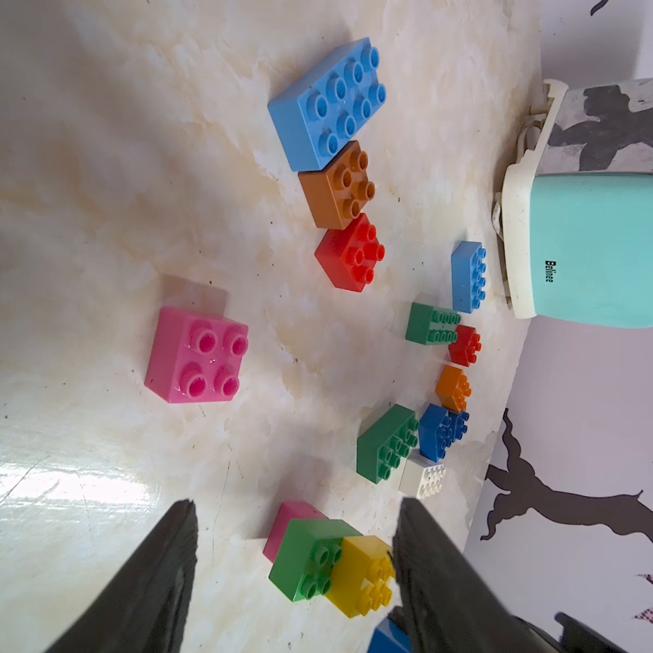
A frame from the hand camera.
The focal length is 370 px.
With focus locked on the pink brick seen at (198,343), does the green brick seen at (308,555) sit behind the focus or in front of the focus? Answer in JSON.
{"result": "behind the focus"}
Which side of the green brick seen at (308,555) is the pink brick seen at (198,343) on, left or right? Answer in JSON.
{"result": "left"}
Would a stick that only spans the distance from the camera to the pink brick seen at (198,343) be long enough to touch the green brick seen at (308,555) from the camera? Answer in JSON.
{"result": "no"}
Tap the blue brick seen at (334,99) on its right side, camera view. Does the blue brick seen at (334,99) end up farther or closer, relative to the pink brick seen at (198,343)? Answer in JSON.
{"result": "closer"}
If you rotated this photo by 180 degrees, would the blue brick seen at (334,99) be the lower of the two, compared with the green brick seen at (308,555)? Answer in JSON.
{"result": "yes"}
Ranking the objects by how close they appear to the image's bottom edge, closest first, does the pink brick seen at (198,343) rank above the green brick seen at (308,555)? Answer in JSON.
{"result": "no"}
